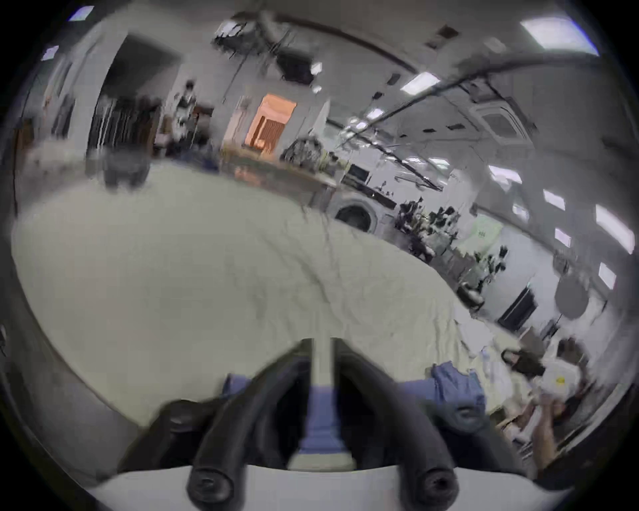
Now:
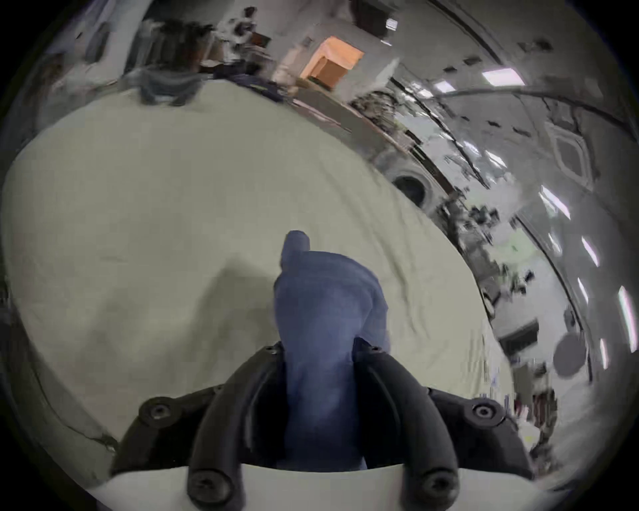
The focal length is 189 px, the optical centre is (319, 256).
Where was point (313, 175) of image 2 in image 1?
[232, 222]
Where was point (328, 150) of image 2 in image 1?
[253, 201]
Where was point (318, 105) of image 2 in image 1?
[249, 165]
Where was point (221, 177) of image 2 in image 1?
[163, 232]
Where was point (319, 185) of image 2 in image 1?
[236, 228]
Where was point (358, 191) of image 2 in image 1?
[276, 226]
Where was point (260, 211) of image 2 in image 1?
[187, 250]
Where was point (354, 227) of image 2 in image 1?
[263, 251]
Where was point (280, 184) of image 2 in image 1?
[203, 232]
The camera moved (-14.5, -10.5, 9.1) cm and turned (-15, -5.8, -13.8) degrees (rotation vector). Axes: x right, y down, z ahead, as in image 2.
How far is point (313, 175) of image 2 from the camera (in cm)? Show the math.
Match in image 1: (232, 222)
Lens distortion: too large to triangulate
Depth by eye ≈ 40.0 cm
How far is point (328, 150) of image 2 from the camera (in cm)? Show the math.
Match in image 1: (253, 201)
Lens distortion: too large to triangulate
Depth by eye ≈ 55.6 cm
